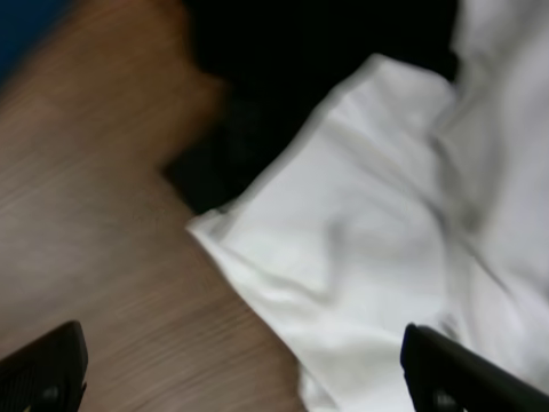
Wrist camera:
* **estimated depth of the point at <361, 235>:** 17.0 centimetres
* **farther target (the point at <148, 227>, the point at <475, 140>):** the point at <148, 227>
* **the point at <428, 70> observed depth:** 16.3 centimetres
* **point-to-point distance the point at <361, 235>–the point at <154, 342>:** 12.6 centimetres
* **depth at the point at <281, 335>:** 18.8 centimetres
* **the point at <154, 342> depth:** 20.1 centimetres
